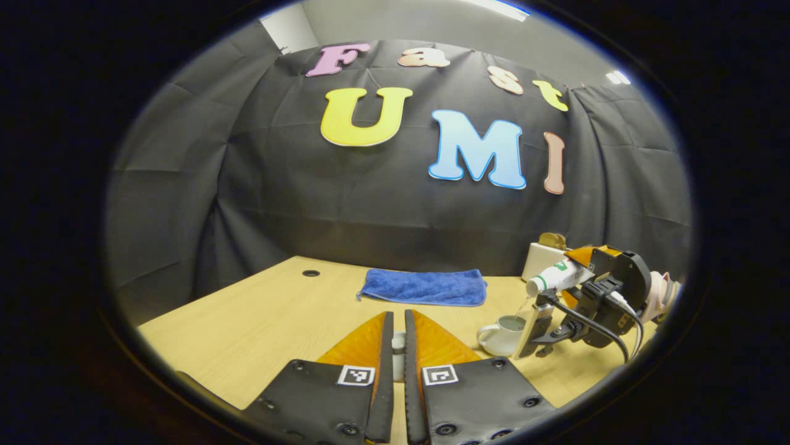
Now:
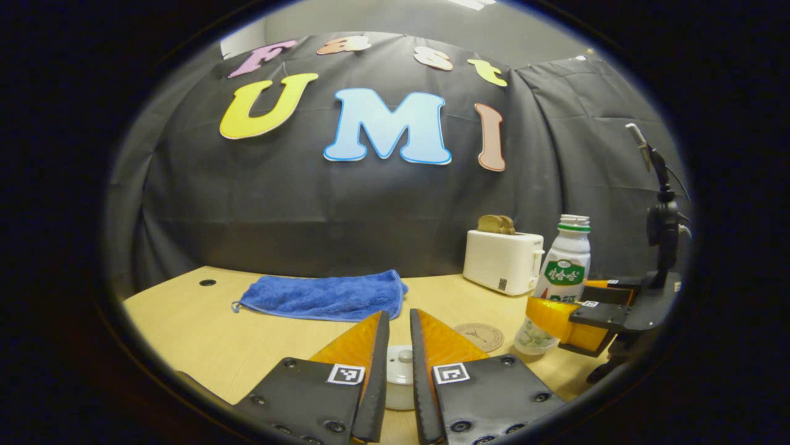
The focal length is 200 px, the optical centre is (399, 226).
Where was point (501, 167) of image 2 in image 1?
[561, 190]
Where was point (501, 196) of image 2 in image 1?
[558, 215]
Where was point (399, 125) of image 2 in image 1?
[488, 151]
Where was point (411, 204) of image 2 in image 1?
[493, 219]
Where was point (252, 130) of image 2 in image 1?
[361, 140]
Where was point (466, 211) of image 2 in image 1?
[531, 227]
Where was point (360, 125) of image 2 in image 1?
[457, 148]
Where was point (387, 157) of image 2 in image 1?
[479, 180]
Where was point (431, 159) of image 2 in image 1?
[512, 184]
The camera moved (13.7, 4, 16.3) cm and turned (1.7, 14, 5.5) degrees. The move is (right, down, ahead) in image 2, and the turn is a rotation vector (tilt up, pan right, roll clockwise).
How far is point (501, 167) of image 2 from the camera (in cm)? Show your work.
In image 1: (561, 190)
Lens distortion: too large to triangulate
Estimated depth ≈ 69.4 cm
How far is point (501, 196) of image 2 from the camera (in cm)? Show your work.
In image 1: (558, 215)
Lens distortion: too large to triangulate
Estimated depth ≈ 69.0 cm
